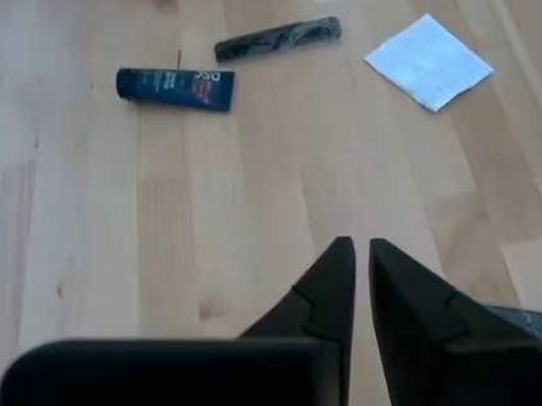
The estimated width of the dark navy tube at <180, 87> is 3.2 cm.
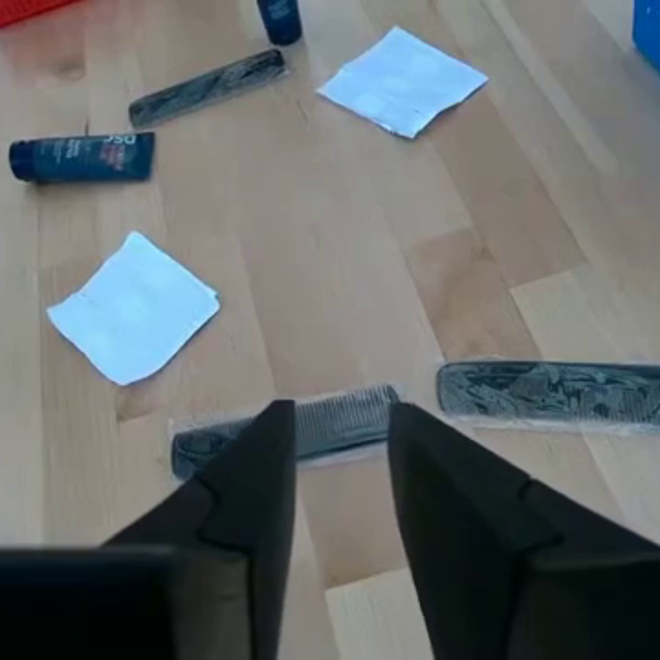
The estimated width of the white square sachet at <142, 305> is 8.2 cm.
